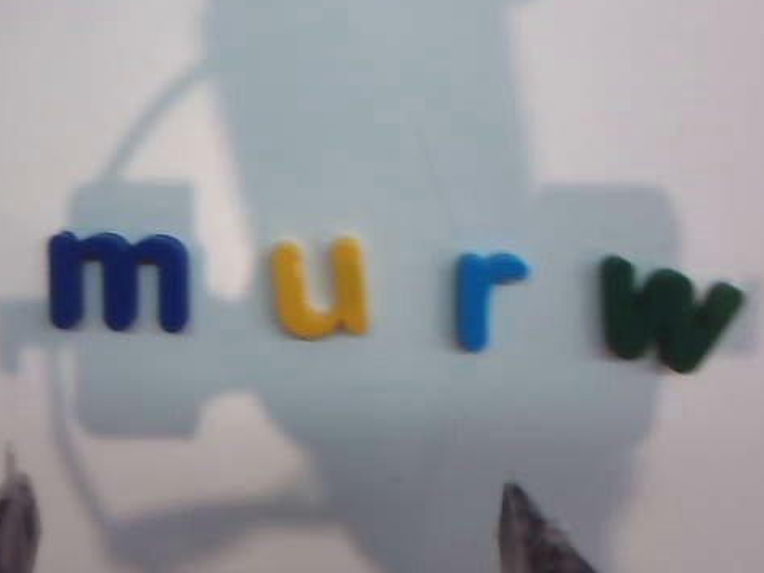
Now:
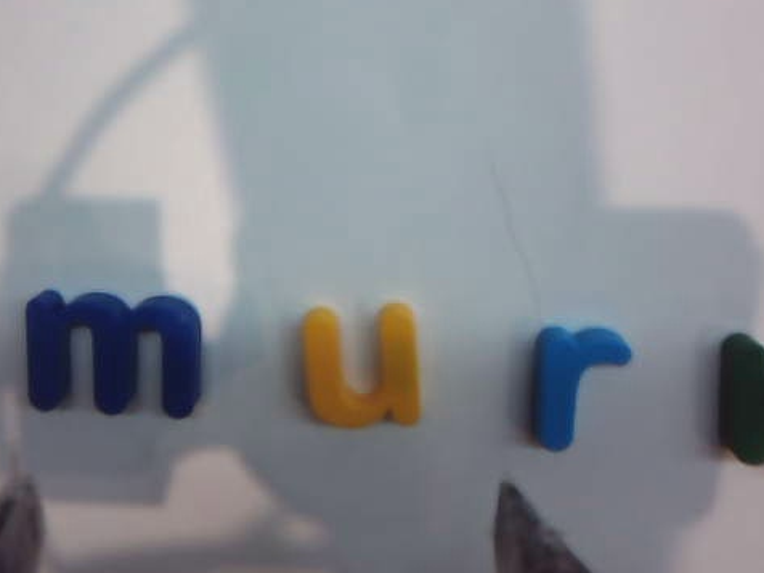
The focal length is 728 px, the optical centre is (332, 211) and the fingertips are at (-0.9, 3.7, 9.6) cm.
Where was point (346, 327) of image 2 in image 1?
[306, 258]
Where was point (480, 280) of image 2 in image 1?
[411, 217]
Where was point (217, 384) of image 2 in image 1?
[207, 308]
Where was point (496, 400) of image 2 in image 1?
[427, 314]
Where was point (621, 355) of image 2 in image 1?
[521, 272]
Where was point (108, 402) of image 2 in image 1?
[115, 320]
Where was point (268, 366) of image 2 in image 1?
[250, 295]
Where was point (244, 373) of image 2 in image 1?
[227, 298]
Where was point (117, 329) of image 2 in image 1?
[122, 260]
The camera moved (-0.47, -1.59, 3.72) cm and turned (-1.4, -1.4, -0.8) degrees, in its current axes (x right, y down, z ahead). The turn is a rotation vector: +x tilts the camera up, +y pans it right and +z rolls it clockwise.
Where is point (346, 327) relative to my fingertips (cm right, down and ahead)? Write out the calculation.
Same point in image 1: (306, 258)
Lens distortion: small
With the camera's turn undone = (306, 258) rotated by (1.4, 1.4, 0.8) degrees = (323, 240)
Disparity in y = 240 - 327 = -87 px
Pixels from centre = 240 - 211 = 29 px
Depth = (focal length × move down - pixels from centre × move ahead) / disparity = (728 × (-1.59) - 29 × 3.72) / (-87) = (-1157.52 - 107.88) / (-87) = -1265.4 / (-87) = 14.5 cm
Right of the camera = (x - centre x) × depth / focal length = (346 - 332) × 14.5 / 728 = 0.3 cm
Down from the camera = (y - centre y) × depth / focal length = (327 - 211) × 14.5 / 728 = 2.3 cm
From the fingertips = (right, down, depth) - fingertips = (0.3, 2.3, 14.5) - (-0.9, 3.7, 9.6) = (1.2, -1.4, 4.9) cm
Between the fingers? no
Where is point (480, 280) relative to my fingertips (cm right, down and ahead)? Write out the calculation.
Same point in image 1: (411, 217)
Lens distortion: small
With the camera's turn undone = (411, 217) rotated by (1.4, 1.4, 0.8) degrees = (429, 200)
Disparity in y = 200 - 280 = -80 px
Pixels from centre = 200 - 211 = -11 px
Depth = (focal length × move down - pixels from centre × move ahead) / disparity = (728 × (-1.59) - (-11) × 3.72) / (-80) = (-1157.52 - (-40.92)) / (-80) = -1116.6 / (-80) = 14.0 cm
Right of the camera = (x - centre x) × depth / focal length = (480 - 332) × 14.0 / 728 = 2.8 cm
Down from the camera = (y - centre y) × depth / focal length = (280 - 211) × 14.0 / 728 = 1.3 cm
From the fingertips = (right, down, depth) - fingertips = (2.8, 1.3, 14.0) - (-0.9, 3.7, 9.6) = (3.7, -2.4, 4.4) cm
Between the fingers? no
